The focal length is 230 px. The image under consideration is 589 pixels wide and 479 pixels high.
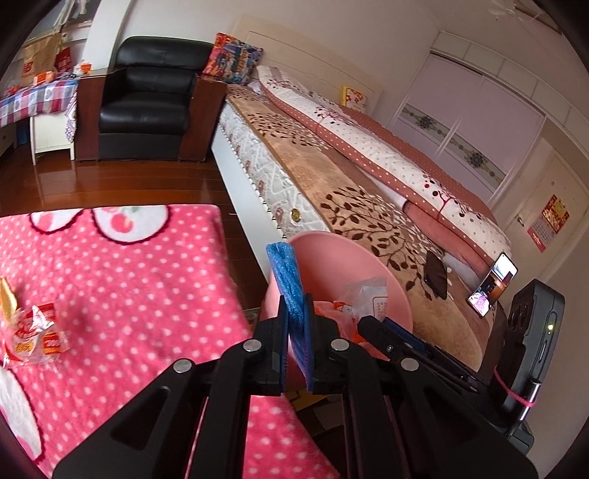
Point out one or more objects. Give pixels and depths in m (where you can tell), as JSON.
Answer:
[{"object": "yellowish peel-like scrap", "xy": [7, 299]}, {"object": "pink dotted blanket", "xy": [122, 280], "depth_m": 0.195}, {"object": "red-white wrapper", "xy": [33, 332]}, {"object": "blue foam net", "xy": [285, 276]}]

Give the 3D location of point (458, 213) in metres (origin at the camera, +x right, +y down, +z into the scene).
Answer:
(0.428, -0.078, 0.480)

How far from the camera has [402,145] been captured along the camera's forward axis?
1.502 m

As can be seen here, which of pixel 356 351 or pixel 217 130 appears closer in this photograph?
pixel 356 351

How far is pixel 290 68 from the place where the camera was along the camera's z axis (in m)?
1.533

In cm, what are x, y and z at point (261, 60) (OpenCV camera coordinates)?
(-27.5, -146.5, 136.9)

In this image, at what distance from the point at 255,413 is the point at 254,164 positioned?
0.809 metres

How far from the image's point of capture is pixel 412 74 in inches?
82.52

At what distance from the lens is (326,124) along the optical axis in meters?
0.843

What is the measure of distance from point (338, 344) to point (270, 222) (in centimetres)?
68.1

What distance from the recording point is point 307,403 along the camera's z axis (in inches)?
14.39

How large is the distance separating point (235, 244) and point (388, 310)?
31.70 inches

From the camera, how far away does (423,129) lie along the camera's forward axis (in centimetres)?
229.5

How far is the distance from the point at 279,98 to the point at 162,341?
1293 millimetres

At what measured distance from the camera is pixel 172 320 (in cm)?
19.9

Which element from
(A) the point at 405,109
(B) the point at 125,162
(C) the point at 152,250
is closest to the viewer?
(C) the point at 152,250

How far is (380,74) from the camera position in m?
1.943

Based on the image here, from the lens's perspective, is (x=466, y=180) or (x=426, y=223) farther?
(x=466, y=180)
